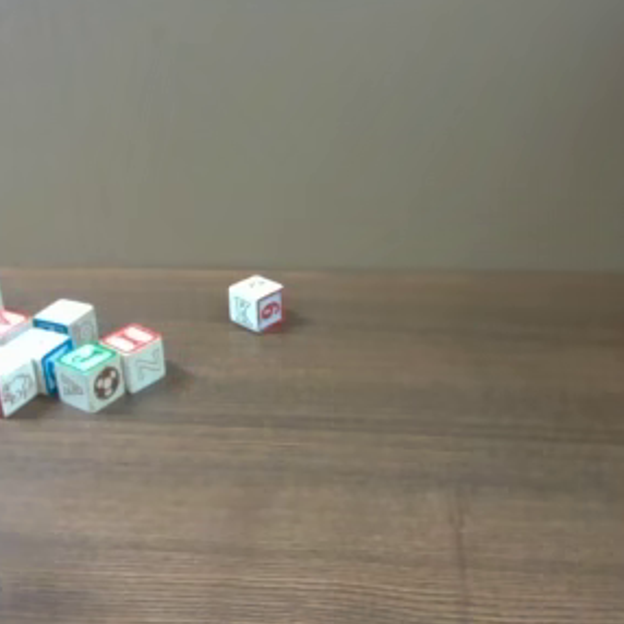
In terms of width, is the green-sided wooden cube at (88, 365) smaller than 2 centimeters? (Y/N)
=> N
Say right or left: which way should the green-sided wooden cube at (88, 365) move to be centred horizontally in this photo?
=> right
